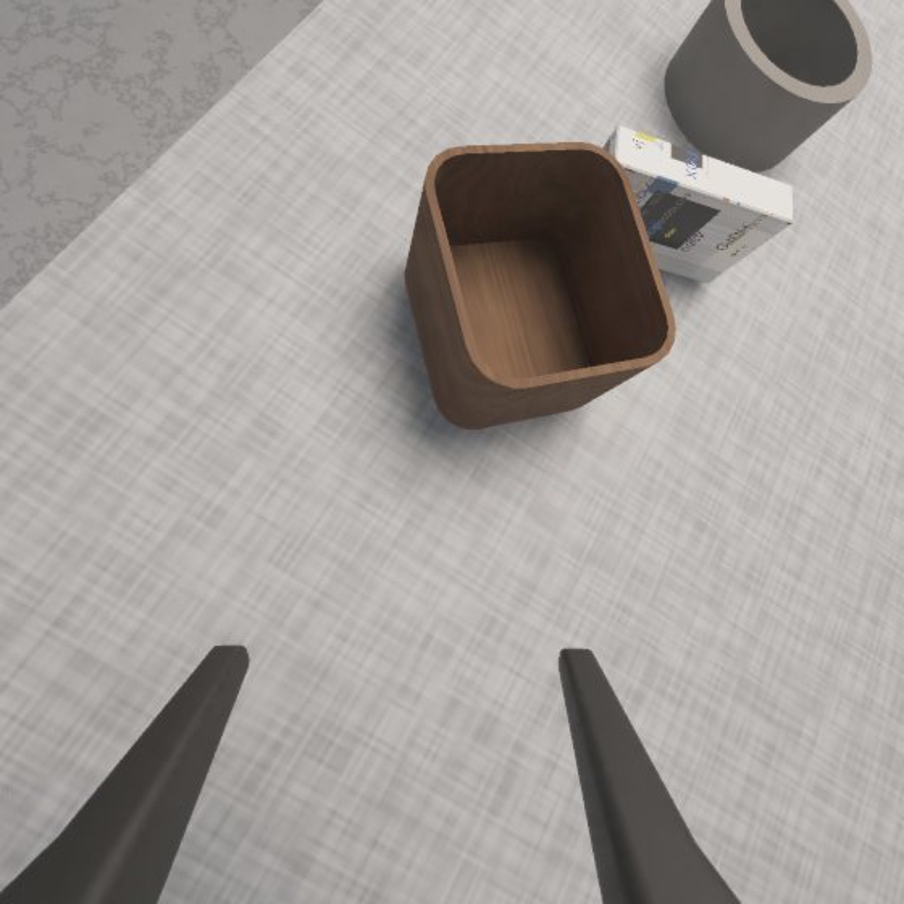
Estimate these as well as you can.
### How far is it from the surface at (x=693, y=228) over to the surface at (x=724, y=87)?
Approx. 98 mm

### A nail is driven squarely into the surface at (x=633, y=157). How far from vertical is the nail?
Approx. 1 degree

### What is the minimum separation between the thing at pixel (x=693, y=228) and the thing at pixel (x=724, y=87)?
Approx. 65 mm

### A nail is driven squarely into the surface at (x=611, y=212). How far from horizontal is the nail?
Approx. 0 degrees

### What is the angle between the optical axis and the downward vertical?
Approx. 17 degrees

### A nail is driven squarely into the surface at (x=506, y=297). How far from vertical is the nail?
Approx. 0 degrees

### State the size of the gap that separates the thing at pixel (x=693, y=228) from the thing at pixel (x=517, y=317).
Approx. 7 mm

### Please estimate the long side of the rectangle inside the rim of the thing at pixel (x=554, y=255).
Approx. 89 mm

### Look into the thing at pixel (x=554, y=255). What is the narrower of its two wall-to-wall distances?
Approx. 79 mm

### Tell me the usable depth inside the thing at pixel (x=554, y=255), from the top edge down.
Approx. 58 mm

